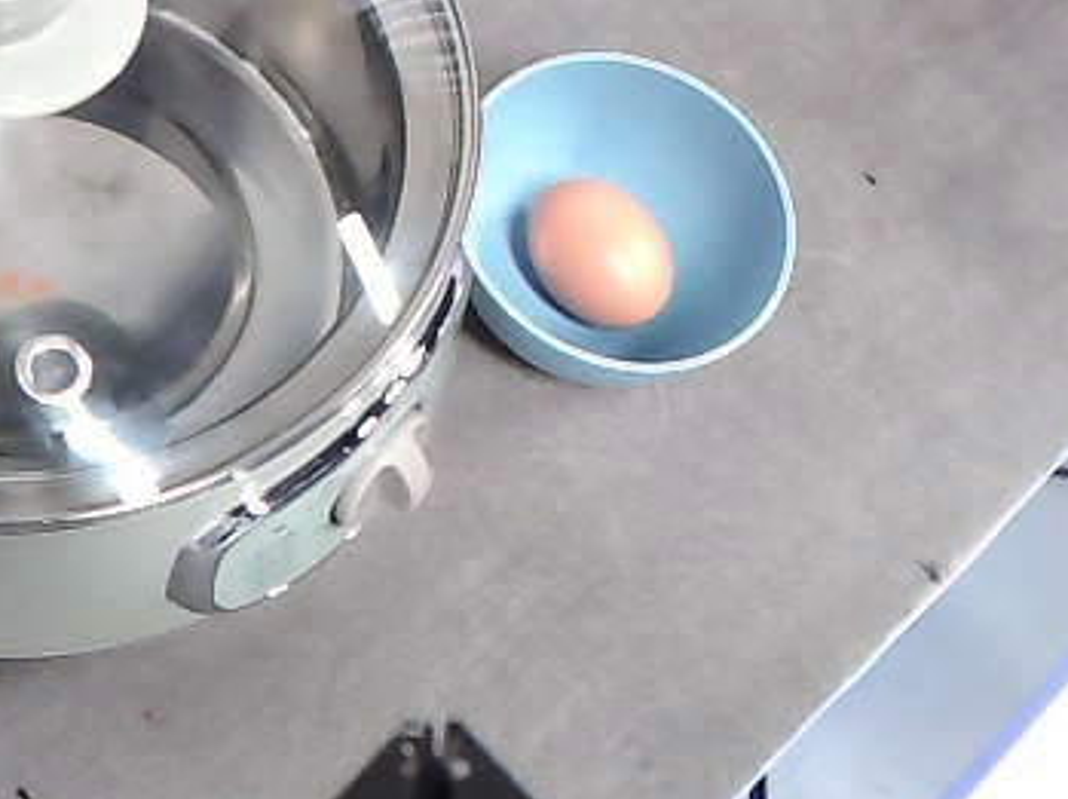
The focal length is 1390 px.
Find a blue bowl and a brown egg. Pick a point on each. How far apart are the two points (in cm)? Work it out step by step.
Blue bowl: pixel (610, 117), depth ≈ 49.4 cm
Brown egg: pixel (604, 258), depth ≈ 48.2 cm
Difference across the image ≈ 5.2 cm
Depth difference = 49.4 − 48.2 = 1.2 cm
Total distance = √(difference across the image² + depth difference²) = √(5.2² + 1.2²) = 5.3 cm
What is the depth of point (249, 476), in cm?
33.4
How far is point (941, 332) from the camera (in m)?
0.54
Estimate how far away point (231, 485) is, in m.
0.33
